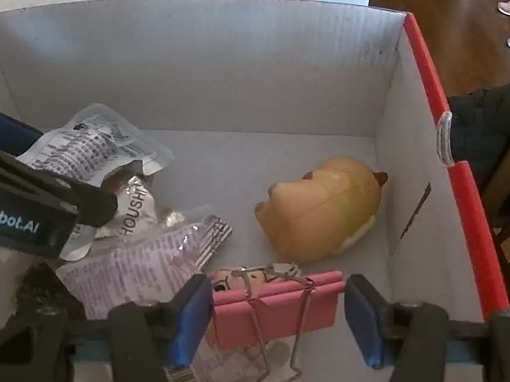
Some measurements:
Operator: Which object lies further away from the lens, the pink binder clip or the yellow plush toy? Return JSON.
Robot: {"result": "yellow plush toy"}
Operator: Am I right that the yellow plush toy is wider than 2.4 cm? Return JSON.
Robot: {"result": true}
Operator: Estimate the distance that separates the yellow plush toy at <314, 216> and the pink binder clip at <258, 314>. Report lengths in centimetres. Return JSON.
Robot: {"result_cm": 8.4}
